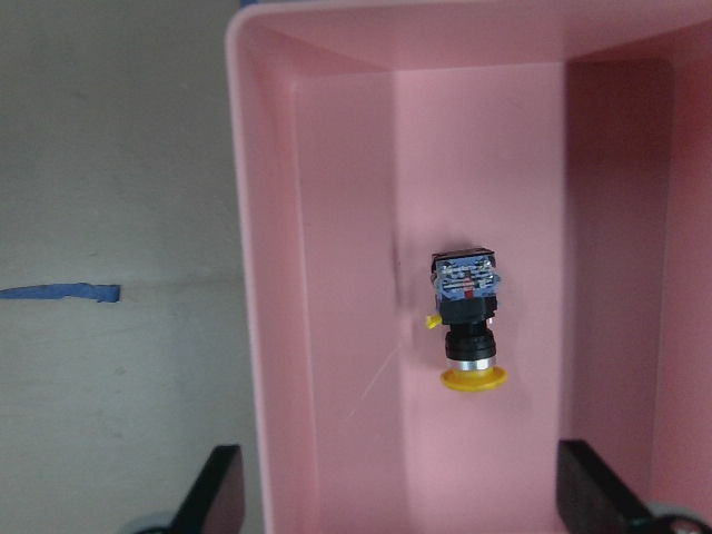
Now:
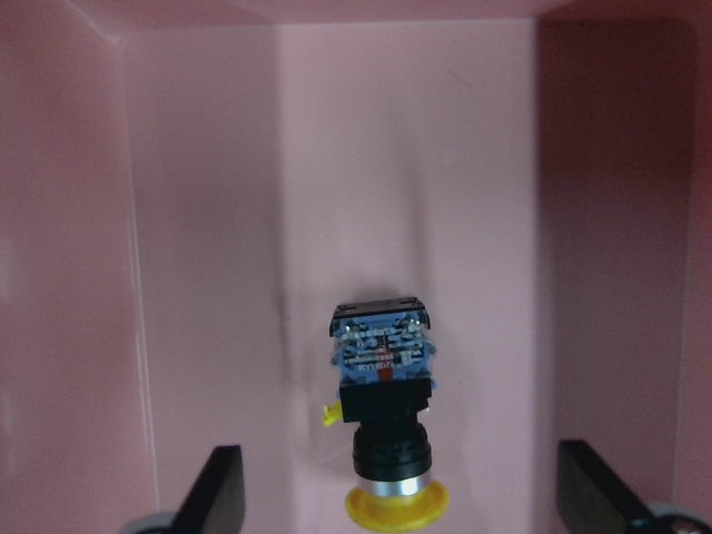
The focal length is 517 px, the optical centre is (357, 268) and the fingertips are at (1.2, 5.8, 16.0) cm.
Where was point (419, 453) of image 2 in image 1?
[489, 344]
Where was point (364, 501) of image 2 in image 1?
[452, 376]
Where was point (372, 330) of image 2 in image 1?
[460, 267]
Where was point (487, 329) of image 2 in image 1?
[532, 268]
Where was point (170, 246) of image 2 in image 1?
[323, 218]
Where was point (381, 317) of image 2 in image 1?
[466, 259]
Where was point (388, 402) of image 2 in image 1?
[470, 311]
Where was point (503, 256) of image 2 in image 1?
[542, 221]
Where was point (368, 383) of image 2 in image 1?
[458, 300]
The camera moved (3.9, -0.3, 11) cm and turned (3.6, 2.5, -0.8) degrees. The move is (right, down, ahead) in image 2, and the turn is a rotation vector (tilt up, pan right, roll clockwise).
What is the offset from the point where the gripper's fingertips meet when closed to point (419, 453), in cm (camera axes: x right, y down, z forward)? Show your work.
In image 1: (489, 344)
Lens distortion: small
Corrected for the turn = (489, 344) rotated by (-3.6, -2.5, 0.8) degrees = (465, 378)
Shift in y = 378 - 453 = -75 px
Pixels from centre = 378 - 268 = 110 px
Depth = (focal length * move down - pixels from centre * move ahead) / shift = (517 * (-0.3) - 110 * 11) / (-75) = (-155.1 - 1210) / (-75) = -1365.1 / (-75) = 18.2 cm
Right of the camera = (x - centre x) * depth / focal length = (419 - 357) * 18.2 / 517 = 2.2 cm
Down from the camera = (y - centre y) * depth / focal length = (453 - 268) * 18.2 / 517 = 6.5 cm
Offset = (right, down, depth) - fingertips = (2.2, 6.5, 18.2) - (1.2, 5.8, 16.0) = (1.0, 0.7, 2.2) cm
Would closing now pinch that exact spot? no
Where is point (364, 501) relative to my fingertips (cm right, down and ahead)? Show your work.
In image 1: (452, 376)
Lens distortion: small
Corrected for the turn = (452, 376) rotated by (-3.6, -2.5, 0.8) degrees = (428, 411)
Shift in y = 411 - 501 = -90 px
Pixels from centre = 411 - 268 = 143 px
Depth = (focal length * move down - pixels from centre * move ahead) / shift = (517 * (-0.3) - 143 * 11) / (-90) = (-155.1 - 1573) / (-90) = -1728.1 / (-90) = 19.2 cm
Right of the camera = (x - centre x) * depth / focal length = (364 - 357) * 19.2 / 517 = 0.3 cm
Down from the camera = (y - centre y) * depth / focal length = (501 - 268) * 19.2 / 517 = 8.7 cm
Offset = (right, down, depth) - fingertips = (0.3, 8.7, 19.2) - (1.2, 5.8, 16.0) = (-0.9, 2.9, 3.2) cm
Would closing now pinch that exact spot? no
